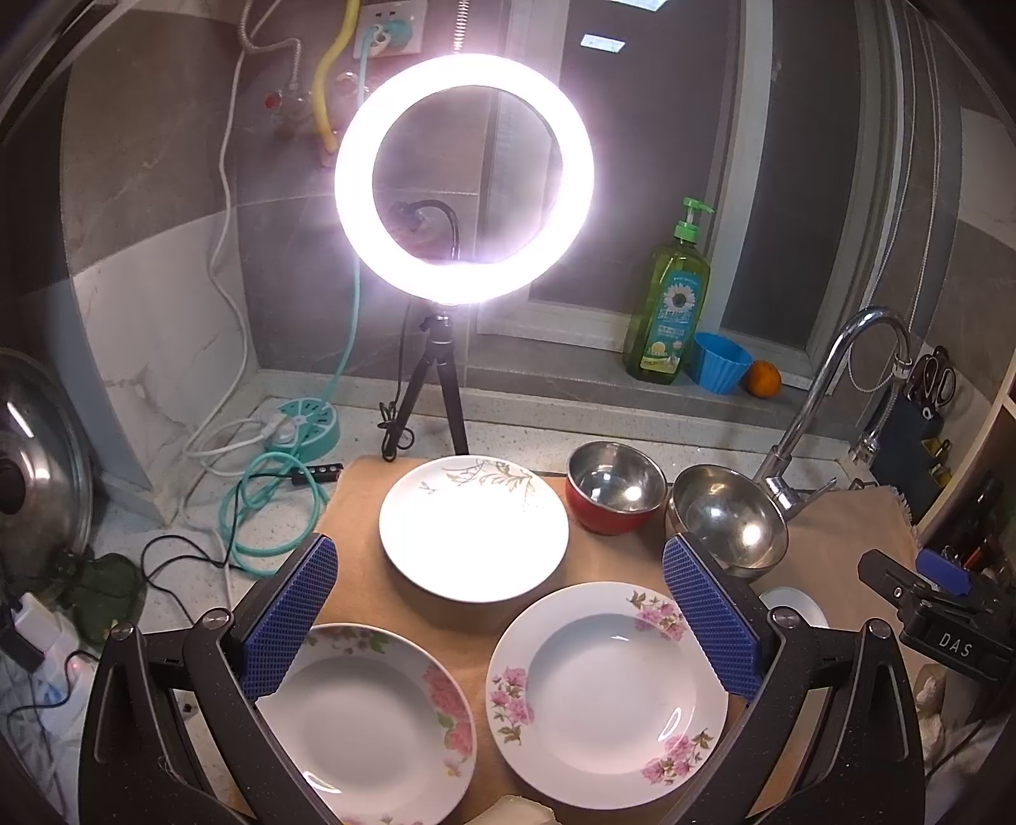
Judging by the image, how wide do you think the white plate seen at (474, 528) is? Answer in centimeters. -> 17.7 centimeters
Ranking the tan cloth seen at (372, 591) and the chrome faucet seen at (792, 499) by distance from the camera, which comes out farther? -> the chrome faucet
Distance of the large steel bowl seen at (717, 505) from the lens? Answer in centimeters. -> 38.0 centimeters
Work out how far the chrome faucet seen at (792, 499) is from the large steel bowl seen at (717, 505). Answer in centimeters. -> 14.2 centimeters
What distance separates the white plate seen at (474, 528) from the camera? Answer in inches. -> 15.1 inches
